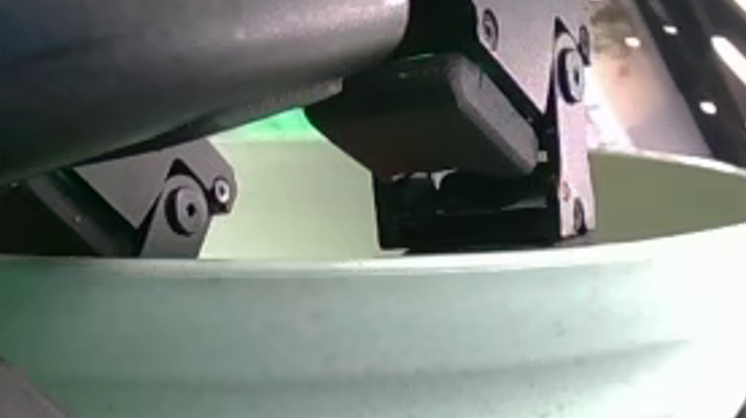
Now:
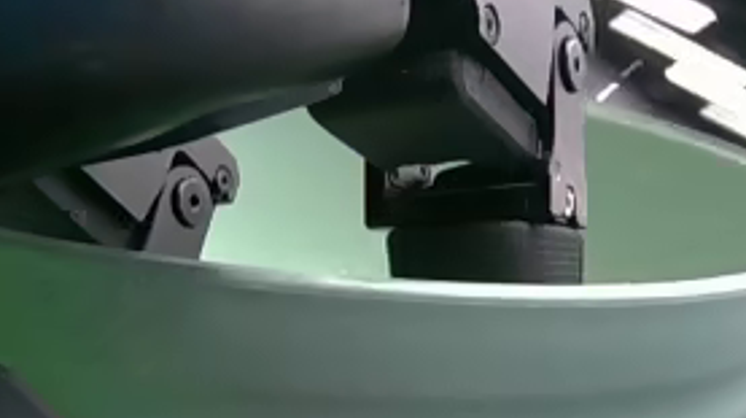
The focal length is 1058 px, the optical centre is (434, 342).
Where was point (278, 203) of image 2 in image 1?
hidden
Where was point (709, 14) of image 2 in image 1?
out of view
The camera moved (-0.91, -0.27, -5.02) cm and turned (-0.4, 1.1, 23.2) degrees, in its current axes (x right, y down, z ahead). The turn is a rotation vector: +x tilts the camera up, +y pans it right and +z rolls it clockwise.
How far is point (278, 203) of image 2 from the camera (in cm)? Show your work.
In image 1: hidden, so can't triangulate
Estimated depth ≈ 22.6 cm
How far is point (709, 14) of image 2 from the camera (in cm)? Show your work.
In image 1: out of view, so can't triangulate
Estimated depth ≈ 611.7 cm
